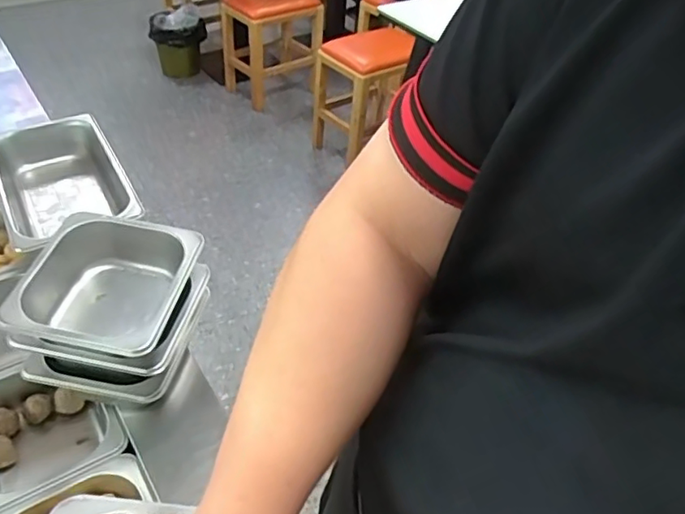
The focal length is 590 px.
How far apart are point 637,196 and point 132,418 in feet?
2.001

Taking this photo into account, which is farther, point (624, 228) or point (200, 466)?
point (200, 466)

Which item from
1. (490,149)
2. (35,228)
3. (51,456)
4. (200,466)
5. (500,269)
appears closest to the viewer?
(490,149)

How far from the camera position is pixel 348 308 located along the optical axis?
0.330 m

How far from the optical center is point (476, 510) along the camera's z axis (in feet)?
0.922

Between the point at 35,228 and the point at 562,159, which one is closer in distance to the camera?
the point at 562,159

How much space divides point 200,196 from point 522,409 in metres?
2.177

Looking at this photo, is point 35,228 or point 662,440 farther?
point 35,228

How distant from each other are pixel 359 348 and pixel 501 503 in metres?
0.107

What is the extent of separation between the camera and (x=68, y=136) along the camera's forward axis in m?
1.034

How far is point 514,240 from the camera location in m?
0.280

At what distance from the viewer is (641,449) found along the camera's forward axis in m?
0.225

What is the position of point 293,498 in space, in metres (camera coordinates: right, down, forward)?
(-0.027, 0.132, 0.325)

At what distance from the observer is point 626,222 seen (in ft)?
0.700

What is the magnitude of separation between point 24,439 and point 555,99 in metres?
0.737

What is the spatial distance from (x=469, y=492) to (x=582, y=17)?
21.1 cm

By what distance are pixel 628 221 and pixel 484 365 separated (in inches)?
4.21

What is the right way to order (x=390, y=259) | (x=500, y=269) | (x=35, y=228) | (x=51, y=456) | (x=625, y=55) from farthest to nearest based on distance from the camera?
(x=35, y=228)
(x=51, y=456)
(x=390, y=259)
(x=500, y=269)
(x=625, y=55)

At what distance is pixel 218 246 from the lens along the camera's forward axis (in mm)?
2097

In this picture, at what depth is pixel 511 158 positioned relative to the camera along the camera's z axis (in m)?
0.261

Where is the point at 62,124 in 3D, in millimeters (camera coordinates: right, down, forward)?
(-502, -237, 1033)

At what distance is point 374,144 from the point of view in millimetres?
347

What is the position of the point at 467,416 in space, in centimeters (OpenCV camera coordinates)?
(6.1, 7.8, 29.9)
